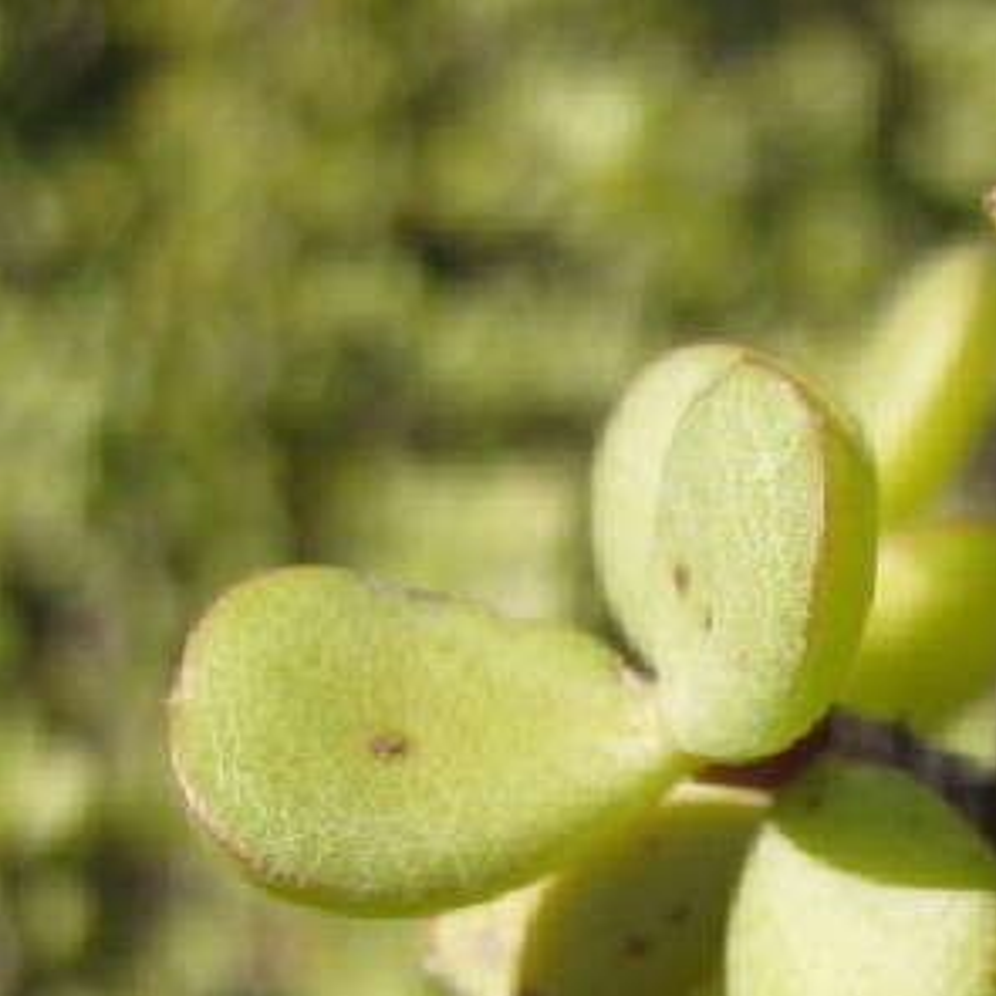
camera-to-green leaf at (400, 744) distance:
0.116 metres
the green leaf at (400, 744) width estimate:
0.009 metres
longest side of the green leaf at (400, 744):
0.015 metres
